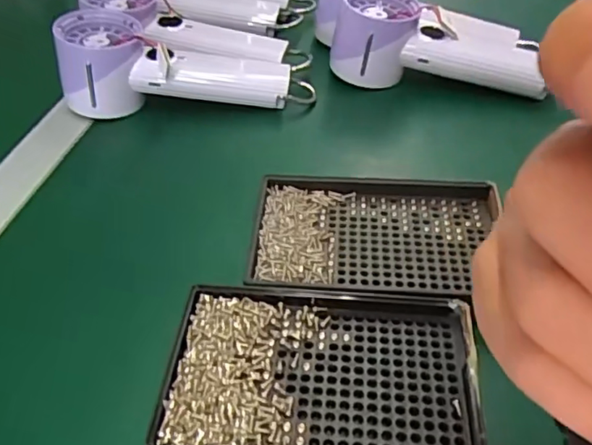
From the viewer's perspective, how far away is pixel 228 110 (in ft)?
1.499

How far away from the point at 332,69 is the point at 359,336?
0.279 m

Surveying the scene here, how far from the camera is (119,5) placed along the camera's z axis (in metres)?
0.494

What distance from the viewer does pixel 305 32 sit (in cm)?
53.9

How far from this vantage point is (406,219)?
0.344 meters

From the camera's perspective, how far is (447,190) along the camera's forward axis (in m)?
0.354

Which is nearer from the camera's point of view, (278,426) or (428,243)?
(278,426)

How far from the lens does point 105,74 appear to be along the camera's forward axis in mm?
427

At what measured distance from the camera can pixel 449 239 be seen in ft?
1.086

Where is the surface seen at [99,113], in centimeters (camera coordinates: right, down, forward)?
(-15.4, -8.5, 44.7)

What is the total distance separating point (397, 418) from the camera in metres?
0.250

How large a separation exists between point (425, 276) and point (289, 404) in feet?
0.350

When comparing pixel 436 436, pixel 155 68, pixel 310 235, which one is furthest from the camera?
pixel 155 68

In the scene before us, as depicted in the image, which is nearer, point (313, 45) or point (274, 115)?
point (274, 115)

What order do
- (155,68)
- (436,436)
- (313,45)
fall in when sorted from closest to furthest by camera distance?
(436,436) < (155,68) < (313,45)

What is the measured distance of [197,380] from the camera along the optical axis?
10.25 inches

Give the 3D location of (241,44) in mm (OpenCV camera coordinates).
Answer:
(-46, -149, 481)

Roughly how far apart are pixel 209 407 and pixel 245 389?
1.8cm

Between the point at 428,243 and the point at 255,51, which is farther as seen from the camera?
the point at 255,51

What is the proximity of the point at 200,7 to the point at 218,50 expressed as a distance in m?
0.087

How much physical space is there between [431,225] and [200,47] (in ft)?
0.827

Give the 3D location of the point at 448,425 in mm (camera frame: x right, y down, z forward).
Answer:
(65, 87, 248)

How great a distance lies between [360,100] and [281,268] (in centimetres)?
22.0
